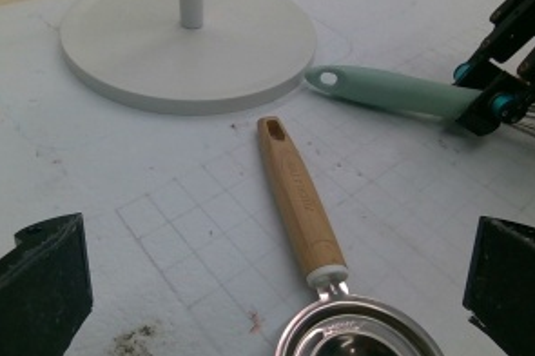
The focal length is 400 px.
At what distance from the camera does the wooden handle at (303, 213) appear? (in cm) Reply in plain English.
Measured from the camera, the wooden handle at (303, 213) is 20.2 cm away.

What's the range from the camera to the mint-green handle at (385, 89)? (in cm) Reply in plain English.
The camera sees the mint-green handle at (385, 89) at a depth of 27.5 cm.

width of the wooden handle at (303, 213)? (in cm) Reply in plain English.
The estimated width of the wooden handle at (303, 213) is 2.1 cm.

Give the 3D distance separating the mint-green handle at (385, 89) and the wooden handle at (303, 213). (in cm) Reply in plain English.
The mint-green handle at (385, 89) and the wooden handle at (303, 213) sit about 13.3 cm from each other.

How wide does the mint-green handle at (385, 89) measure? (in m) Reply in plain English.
The width of the mint-green handle at (385, 89) is 0.023 m.

